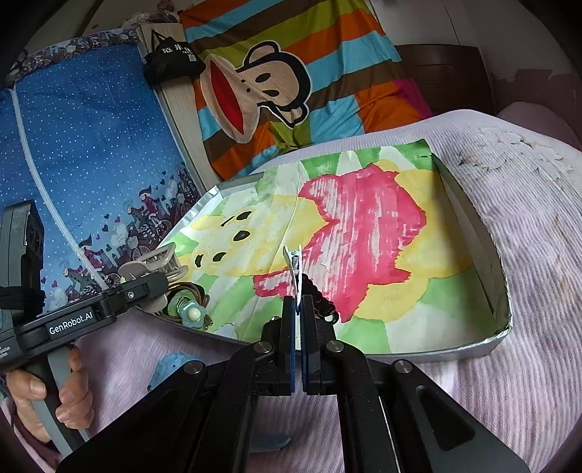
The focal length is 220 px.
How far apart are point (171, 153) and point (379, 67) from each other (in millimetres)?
1230

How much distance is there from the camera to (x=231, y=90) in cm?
107.1

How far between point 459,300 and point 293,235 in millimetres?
173

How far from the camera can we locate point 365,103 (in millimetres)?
942

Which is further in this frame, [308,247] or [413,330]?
[308,247]

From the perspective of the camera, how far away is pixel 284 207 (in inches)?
11.33

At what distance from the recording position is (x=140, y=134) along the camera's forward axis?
0.771 metres

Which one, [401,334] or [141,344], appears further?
[141,344]

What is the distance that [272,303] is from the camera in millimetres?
180

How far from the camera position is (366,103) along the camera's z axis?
93.9cm

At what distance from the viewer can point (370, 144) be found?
29.8 cm

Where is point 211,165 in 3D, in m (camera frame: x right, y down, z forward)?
(-0.517, -0.509, 1.298)

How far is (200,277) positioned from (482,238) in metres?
0.273

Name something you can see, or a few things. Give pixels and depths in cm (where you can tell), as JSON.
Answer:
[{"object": "thin silver hair clip", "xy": [294, 267], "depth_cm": 14.0}, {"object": "tray", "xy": [502, 291]}]

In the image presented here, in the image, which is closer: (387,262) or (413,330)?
(413,330)

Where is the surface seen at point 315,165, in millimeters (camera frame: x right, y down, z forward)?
(32, -111, 294)

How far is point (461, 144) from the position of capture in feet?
0.716

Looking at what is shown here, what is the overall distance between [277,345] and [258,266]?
5.50 inches
